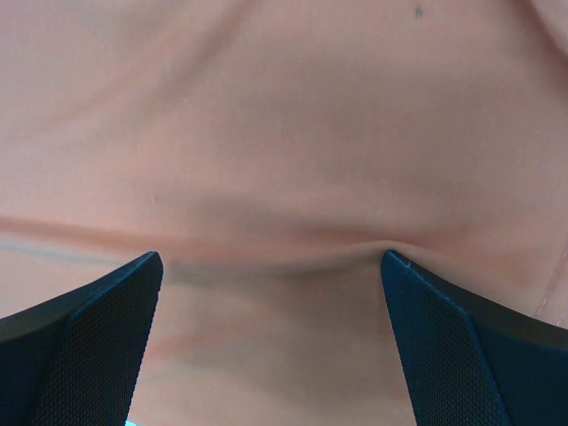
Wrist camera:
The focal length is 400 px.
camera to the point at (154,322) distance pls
18.9cm

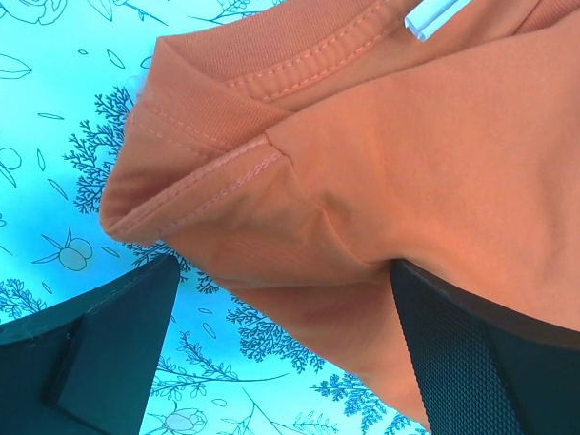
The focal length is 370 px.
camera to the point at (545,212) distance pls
15.2cm

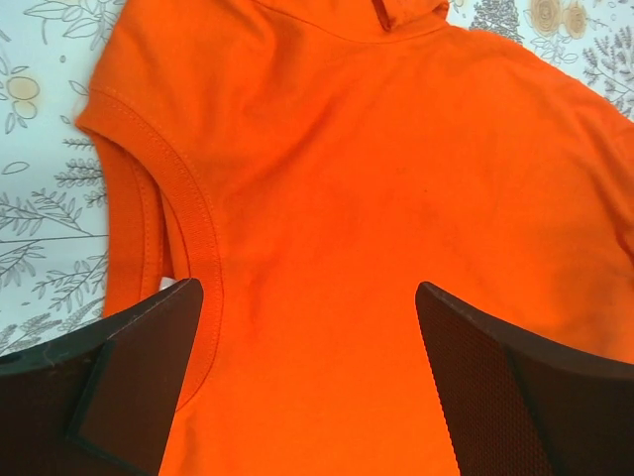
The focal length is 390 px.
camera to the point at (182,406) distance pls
23.5cm

